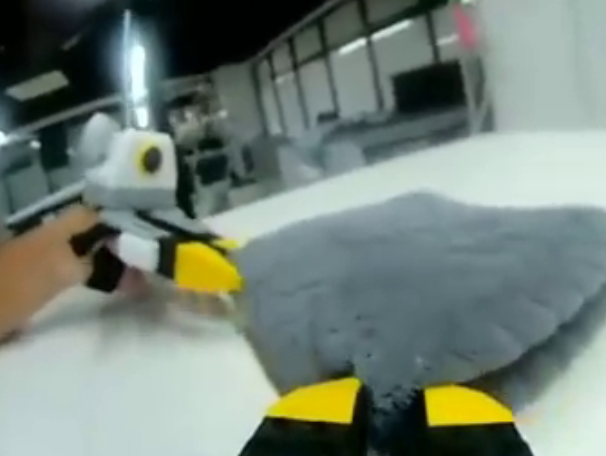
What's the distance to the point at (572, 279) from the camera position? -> 131 mm
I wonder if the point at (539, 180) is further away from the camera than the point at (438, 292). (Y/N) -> Y
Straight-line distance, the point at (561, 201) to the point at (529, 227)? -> 228 mm
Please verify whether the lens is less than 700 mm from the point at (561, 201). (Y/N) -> Y
